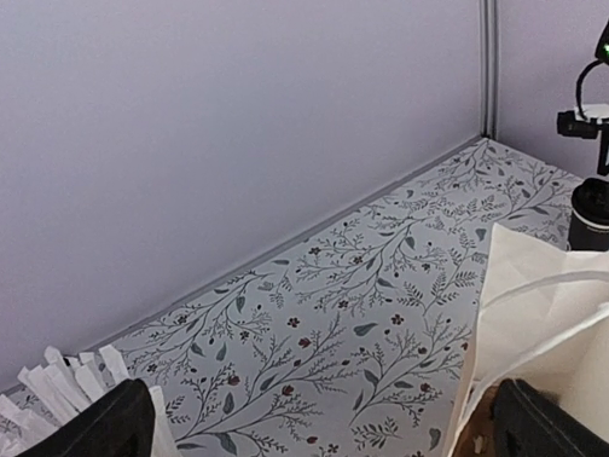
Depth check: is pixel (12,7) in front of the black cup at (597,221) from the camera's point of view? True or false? true
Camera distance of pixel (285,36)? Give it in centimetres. 54 cm
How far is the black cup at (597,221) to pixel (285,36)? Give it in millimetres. 501 mm
